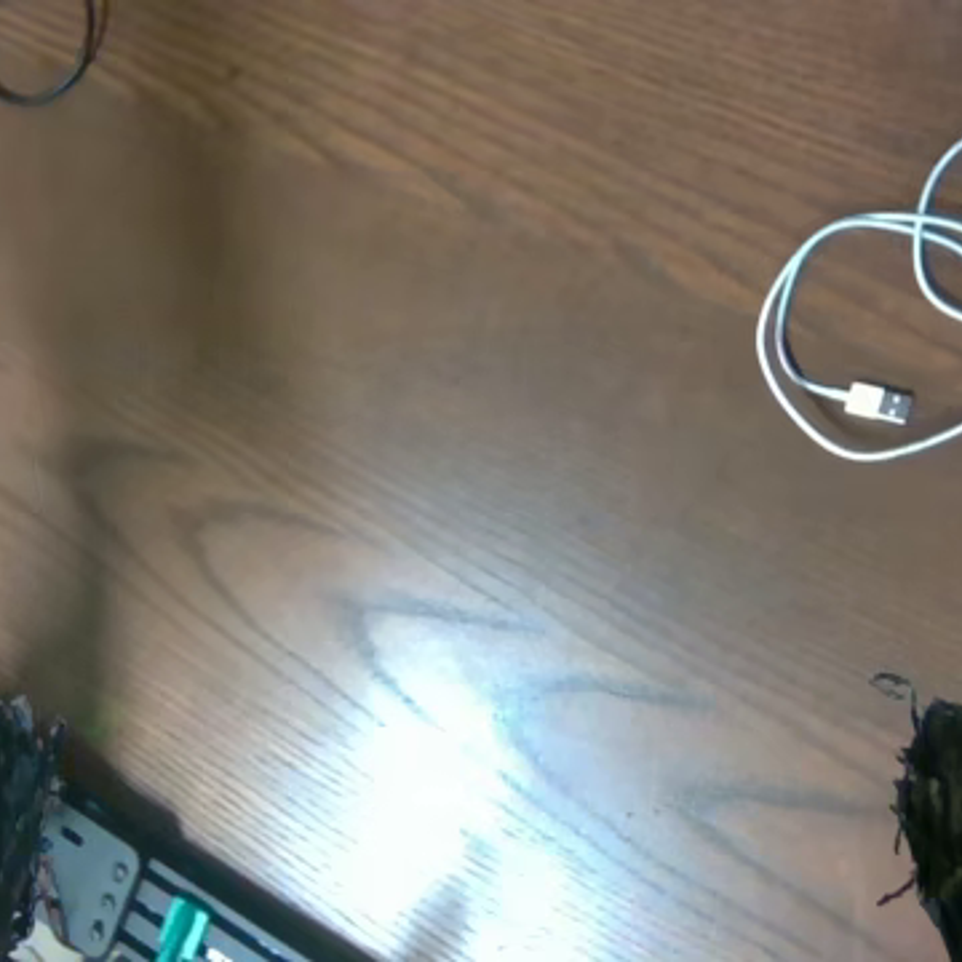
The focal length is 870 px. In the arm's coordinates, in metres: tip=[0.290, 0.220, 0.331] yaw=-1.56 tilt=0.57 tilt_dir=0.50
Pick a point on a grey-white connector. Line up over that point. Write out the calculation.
Grey-white connector: at (877, 402)
Going straight down, the gripper lands at: (653, 596)
Gap right in the image ≈ 0.099 m
Gap up in the image ≈ 0.090 m
Image right, in the arm's axes = (cos(yaw), sin(yaw)) = (cos(-1.56), sin(-1.56)) = (0.011, -1.000)
Image up, in the arm's axes = (-sin(yaw), cos(yaw)) = (1.000, 0.011)
Move = gap right * image right + gap up * image up = 0.099 * (0.011, -1.000) + 0.090 * (1.000, 0.011) = (0.091, -0.098) m
New position = tip + move = (0.290, 0.220) + (0.091, -0.098) = (0.381, 0.122) m
Distance to move = sqrt(0.091^2 + (-0.098)^2) = 0.134 m
Lined up before the move (within 0.02 m)? 0.134 >= 0.02, so no
